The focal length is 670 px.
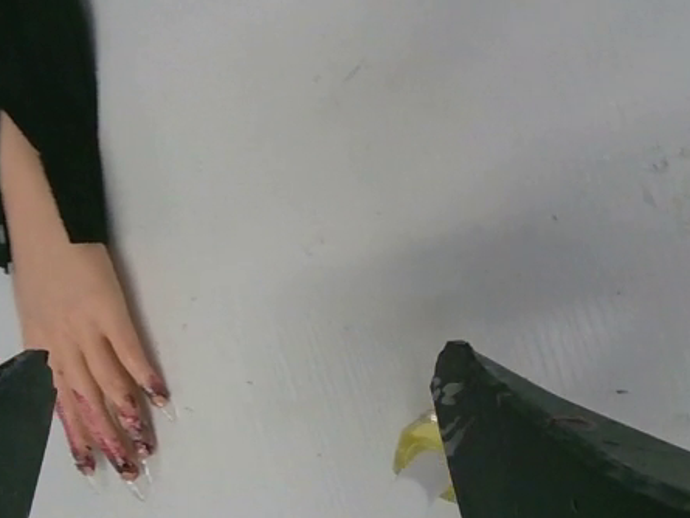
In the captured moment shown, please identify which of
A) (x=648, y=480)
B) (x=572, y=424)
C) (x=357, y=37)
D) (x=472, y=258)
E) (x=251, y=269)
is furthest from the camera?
(x=251, y=269)

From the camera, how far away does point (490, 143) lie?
0.287 metres

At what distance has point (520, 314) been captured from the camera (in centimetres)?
28.3

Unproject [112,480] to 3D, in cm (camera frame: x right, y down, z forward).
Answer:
(-14.2, 13.5, 39.0)

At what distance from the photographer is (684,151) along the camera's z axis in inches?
10.11

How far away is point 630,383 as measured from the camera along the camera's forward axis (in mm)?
266

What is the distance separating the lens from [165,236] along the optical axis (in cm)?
36.6

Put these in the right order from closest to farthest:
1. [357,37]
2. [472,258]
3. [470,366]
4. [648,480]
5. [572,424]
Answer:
1. [648,480]
2. [572,424]
3. [470,366]
4. [472,258]
5. [357,37]

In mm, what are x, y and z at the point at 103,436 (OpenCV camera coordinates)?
(-138, 101, 363)

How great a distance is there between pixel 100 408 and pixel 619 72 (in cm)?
30.0

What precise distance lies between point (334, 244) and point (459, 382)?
0.190 metres

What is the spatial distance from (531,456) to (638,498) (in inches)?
1.05

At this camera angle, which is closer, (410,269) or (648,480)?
(648,480)

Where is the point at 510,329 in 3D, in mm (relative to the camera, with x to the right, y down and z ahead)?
(66, 29, 284)

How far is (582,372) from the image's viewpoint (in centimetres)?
27.3

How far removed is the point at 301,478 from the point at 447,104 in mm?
190

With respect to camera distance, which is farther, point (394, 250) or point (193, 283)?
point (193, 283)

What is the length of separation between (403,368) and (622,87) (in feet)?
0.464

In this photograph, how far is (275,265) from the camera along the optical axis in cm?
33.4

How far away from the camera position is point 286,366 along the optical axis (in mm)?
333

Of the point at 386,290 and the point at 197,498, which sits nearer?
the point at 386,290

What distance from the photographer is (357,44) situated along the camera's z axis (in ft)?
1.022

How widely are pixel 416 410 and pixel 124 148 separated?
0.220 meters
